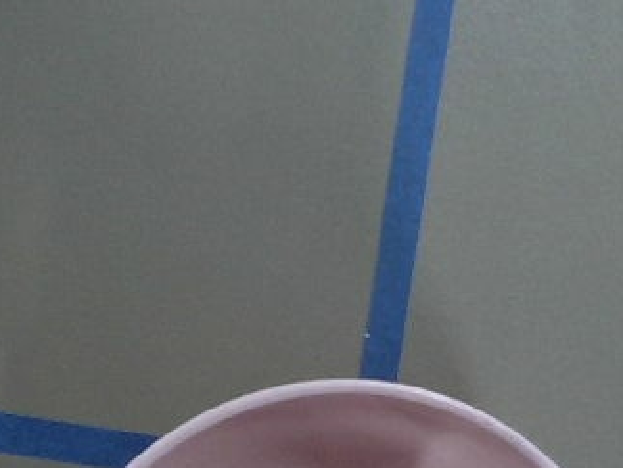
range to point (41, 250) (mm)	227
point (470, 305) depth estimate (mm)	231
distance camera to point (102, 374) (mm)	227
